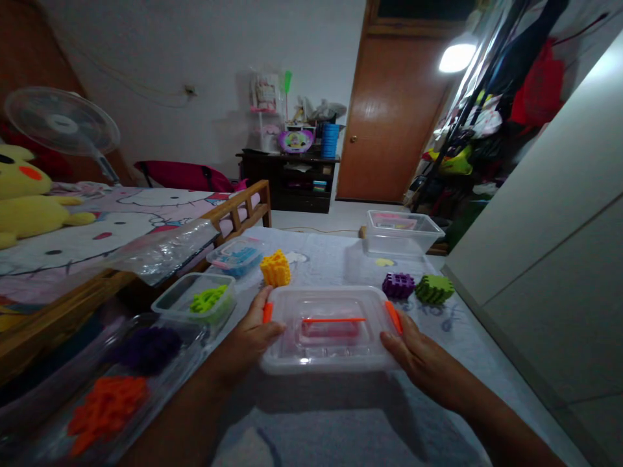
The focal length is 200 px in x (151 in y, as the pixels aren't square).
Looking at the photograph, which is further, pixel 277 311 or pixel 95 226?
pixel 95 226

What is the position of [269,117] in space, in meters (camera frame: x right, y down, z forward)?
(-0.378, -1.406, 1.805)

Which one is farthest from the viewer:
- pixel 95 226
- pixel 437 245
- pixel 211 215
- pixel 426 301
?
pixel 437 245

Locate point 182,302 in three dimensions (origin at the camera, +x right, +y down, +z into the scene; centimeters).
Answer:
(-26.7, 18.9, 43.0)

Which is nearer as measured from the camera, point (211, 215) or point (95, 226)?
point (211, 215)

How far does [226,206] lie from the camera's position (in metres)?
0.733

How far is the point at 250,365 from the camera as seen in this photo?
8.78 inches

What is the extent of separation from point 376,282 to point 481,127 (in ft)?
5.474

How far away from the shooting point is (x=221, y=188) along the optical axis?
131.1 centimetres

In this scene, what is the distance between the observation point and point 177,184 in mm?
1271

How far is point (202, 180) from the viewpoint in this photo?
4.076ft

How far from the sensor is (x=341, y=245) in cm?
65.8

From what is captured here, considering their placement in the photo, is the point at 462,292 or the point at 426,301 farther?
the point at 462,292

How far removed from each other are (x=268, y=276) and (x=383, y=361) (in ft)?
0.919

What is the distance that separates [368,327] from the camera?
287 mm

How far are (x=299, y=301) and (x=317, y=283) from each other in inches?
6.64

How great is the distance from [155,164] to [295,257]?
4.135ft

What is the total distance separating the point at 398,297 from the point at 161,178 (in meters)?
1.529

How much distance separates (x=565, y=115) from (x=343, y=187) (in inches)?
82.76

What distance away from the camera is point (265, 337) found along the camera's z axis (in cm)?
24.6

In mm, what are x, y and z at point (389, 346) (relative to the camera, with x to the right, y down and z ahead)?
(97, 186, 252)

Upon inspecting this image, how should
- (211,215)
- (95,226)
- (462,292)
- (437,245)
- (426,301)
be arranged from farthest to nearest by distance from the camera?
1. (437,245)
2. (462,292)
3. (95,226)
4. (211,215)
5. (426,301)

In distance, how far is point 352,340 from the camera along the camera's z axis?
0.268 metres
